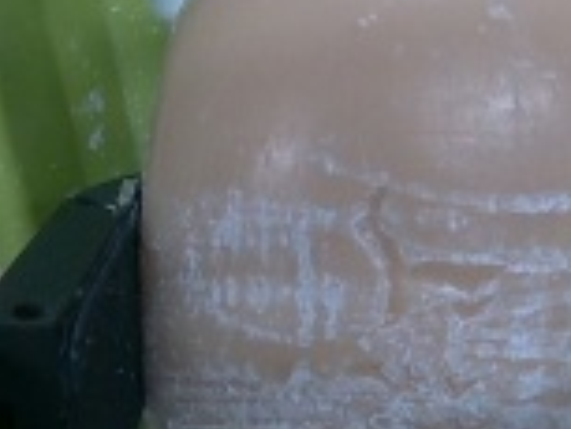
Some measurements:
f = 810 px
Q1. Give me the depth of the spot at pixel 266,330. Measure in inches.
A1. 2.9 inches from the camera.

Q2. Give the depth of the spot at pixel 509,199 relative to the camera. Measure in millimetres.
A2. The camera is 70 millimetres from the spot at pixel 509,199.

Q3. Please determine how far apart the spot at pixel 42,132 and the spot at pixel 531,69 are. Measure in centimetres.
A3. Roughly 7.2 centimetres.

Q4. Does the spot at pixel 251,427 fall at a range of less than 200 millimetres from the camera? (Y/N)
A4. Y.

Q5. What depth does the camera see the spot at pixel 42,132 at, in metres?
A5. Depth: 0.116 metres.

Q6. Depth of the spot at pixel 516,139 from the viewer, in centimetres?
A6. 7.0 centimetres from the camera.

